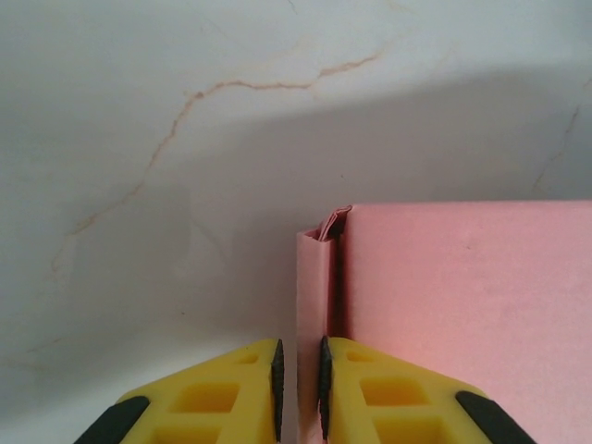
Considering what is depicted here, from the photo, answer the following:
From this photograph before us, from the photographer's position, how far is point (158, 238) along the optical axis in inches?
4.17

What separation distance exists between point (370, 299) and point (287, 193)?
4.5 cm

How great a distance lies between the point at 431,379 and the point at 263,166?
7.8cm

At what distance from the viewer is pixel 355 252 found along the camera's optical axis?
0.12 metres

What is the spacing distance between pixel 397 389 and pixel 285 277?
5.7cm

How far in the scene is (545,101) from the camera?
0.572 ft

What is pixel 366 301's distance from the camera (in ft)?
0.40

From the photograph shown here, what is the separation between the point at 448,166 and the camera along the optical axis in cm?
15.0

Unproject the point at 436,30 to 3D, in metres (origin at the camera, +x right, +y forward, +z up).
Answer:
(0.057, 0.147, 0.078)

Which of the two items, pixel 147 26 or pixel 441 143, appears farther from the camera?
pixel 441 143

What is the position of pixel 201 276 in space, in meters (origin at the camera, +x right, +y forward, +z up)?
(-0.029, 0.111, -0.017)

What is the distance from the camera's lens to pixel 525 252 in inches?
4.83

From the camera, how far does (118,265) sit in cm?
10.2

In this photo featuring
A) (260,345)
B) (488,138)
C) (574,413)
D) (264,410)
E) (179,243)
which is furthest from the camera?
(488,138)

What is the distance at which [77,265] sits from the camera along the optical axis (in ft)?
0.32

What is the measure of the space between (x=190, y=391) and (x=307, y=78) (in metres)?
0.10

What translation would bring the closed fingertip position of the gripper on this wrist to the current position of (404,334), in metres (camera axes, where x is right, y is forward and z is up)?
(0.034, 0.027, -0.003)

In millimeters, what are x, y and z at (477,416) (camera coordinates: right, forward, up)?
(28, 57, -31)

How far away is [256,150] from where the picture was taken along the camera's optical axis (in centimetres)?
11.7

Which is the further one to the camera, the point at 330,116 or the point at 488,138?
the point at 488,138

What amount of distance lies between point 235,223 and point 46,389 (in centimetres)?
6.7

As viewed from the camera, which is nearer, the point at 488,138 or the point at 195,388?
the point at 195,388

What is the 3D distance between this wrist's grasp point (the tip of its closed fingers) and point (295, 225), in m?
0.04

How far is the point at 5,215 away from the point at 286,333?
86 millimetres

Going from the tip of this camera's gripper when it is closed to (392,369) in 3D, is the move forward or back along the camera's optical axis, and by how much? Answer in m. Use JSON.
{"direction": "back", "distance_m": 0.021}

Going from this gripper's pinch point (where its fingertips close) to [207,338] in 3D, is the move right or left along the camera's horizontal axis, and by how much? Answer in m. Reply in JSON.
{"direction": "left", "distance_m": 0.029}

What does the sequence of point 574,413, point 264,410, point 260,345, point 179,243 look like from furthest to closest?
point 574,413
point 179,243
point 260,345
point 264,410
